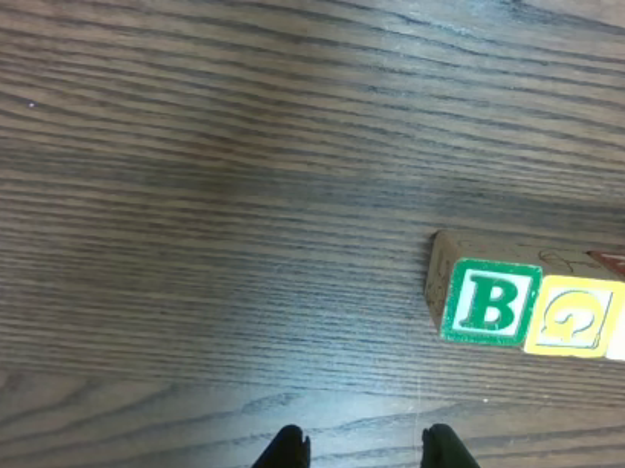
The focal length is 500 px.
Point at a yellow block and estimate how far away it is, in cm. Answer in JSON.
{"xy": [578, 305], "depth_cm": 16.6}
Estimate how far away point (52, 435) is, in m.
0.21
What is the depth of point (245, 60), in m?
0.16
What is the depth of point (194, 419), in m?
0.21
